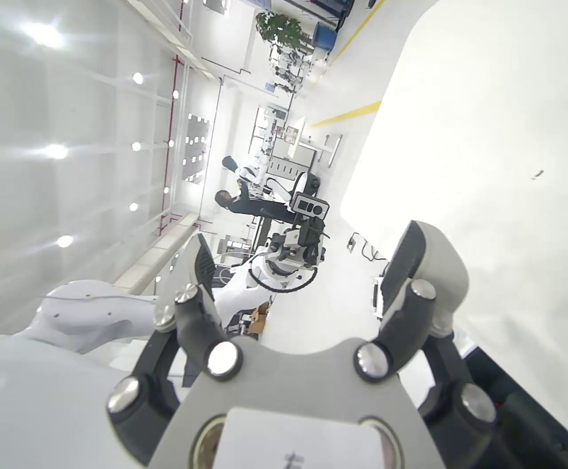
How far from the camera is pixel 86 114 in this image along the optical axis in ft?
13.060

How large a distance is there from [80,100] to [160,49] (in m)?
2.996

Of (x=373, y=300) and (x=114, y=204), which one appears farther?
(x=114, y=204)

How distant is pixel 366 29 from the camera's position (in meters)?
2.951

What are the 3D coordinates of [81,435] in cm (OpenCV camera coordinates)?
(-22.2, 21.8, 19.4)

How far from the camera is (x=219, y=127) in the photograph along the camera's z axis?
6.891 metres

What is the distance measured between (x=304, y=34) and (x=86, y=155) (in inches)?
219.42

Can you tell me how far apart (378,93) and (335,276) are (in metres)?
2.009

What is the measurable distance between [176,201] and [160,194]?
2.019 ft

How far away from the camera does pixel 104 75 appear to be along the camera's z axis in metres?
4.142

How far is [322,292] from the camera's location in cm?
226.8

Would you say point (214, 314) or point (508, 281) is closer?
point (214, 314)

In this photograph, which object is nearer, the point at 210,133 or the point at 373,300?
the point at 373,300

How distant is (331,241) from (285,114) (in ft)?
20.056

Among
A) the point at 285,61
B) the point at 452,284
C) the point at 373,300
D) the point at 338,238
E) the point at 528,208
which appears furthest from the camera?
the point at 285,61

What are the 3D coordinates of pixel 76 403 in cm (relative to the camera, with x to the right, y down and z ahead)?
(-25.1, 20.5, 21.7)

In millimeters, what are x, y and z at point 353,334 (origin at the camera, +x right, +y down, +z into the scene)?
(416, 914, 1568)

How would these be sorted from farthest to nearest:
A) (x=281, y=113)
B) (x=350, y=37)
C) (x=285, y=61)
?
(x=281, y=113) > (x=285, y=61) > (x=350, y=37)

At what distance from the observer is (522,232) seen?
0.229 m

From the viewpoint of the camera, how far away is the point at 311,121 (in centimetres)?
509.3

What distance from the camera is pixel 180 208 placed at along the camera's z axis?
731.6cm

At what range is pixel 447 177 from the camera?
13.40 inches

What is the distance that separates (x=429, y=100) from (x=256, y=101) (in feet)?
25.166
